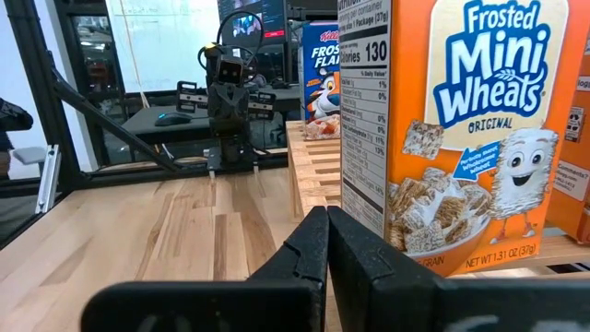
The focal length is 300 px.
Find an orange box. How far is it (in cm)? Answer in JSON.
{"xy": [459, 67], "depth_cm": 9.0}
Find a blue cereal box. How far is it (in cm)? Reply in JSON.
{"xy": [318, 45], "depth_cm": 30.9}
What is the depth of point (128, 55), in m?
2.810
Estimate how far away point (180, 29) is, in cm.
279.6
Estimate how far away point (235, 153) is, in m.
0.748
